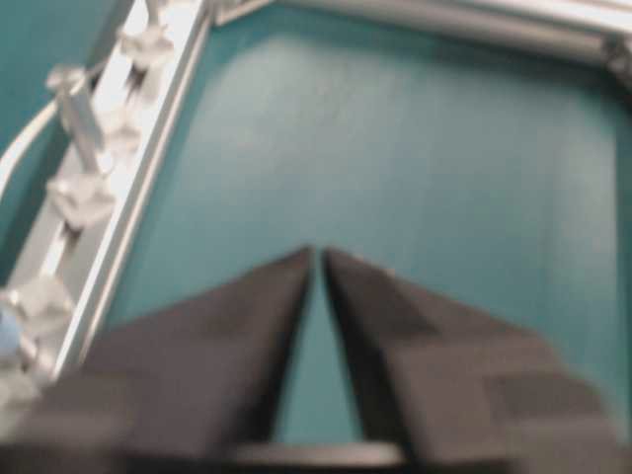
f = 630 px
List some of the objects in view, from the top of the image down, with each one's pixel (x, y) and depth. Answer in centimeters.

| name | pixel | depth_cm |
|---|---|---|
| metal rod | [584, 32] | 32.9 |
| metal bracket | [148, 48] | 28.5 |
| metal rod | [70, 84] | 21.5 |
| metal bracket | [122, 136] | 25.7 |
| metal bracket | [82, 200] | 23.9 |
| metal bracket | [40, 305] | 21.7 |

